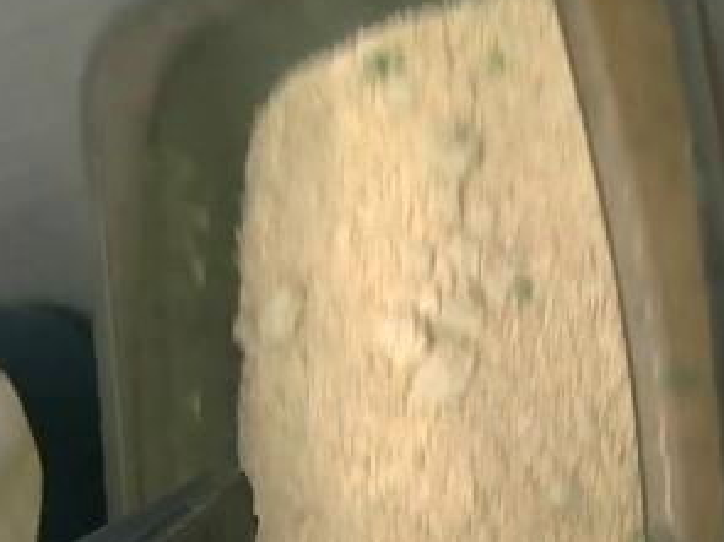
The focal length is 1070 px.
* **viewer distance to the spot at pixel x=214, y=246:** 50.4 cm
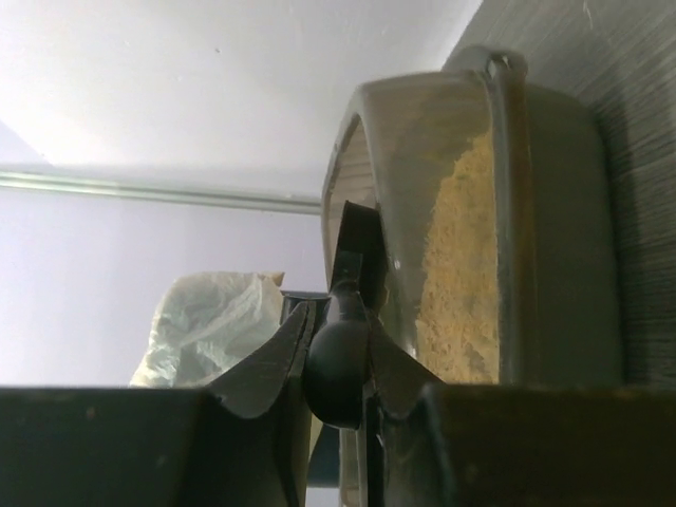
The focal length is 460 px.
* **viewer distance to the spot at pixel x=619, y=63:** 20.3 cm
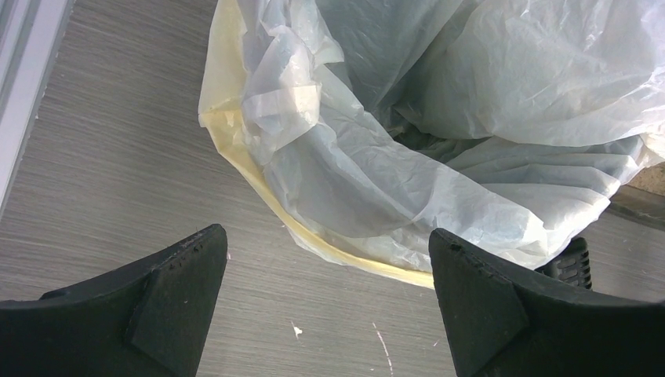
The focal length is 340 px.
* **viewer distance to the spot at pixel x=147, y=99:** 36.1 cm
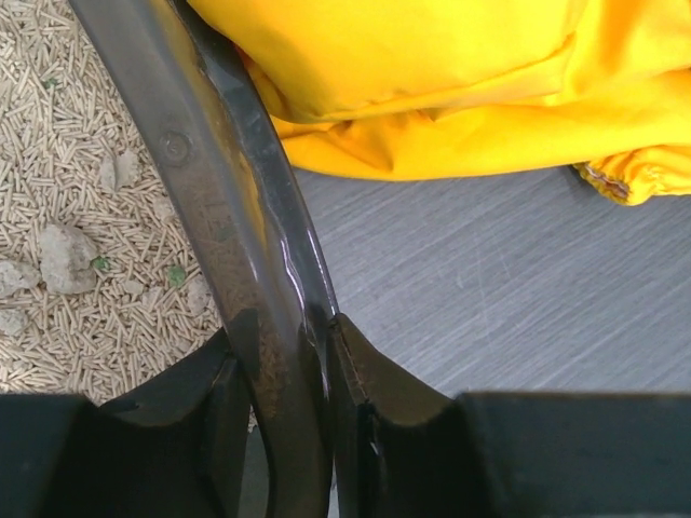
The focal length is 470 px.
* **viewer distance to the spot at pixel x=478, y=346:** 24.8 cm
